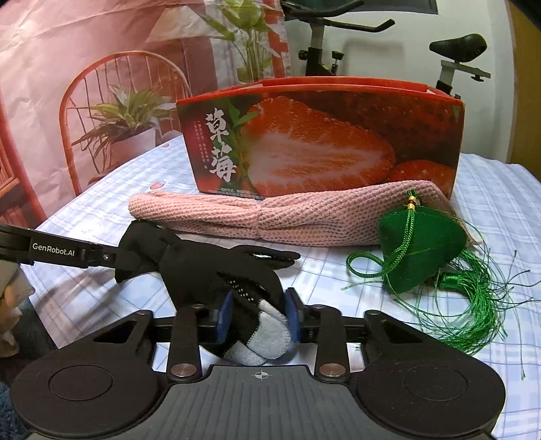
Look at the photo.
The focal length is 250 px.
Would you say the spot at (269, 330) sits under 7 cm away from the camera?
no
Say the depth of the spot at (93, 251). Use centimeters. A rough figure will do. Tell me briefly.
In camera coordinates, the spot at (93, 251) has a depth of 17 cm.
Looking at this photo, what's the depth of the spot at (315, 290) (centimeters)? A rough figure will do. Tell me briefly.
From where the picture was taken, the spot at (315, 290) is about 18 cm away.
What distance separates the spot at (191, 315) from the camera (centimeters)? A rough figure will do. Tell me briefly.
The spot at (191, 315) sits 9 cm from the camera.
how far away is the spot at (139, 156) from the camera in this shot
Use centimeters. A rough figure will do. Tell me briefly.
The estimated depth of the spot at (139, 156) from the camera is 57 cm.
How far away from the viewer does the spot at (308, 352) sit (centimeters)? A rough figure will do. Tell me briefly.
From the lens, the spot at (308, 352) is about 14 cm away.
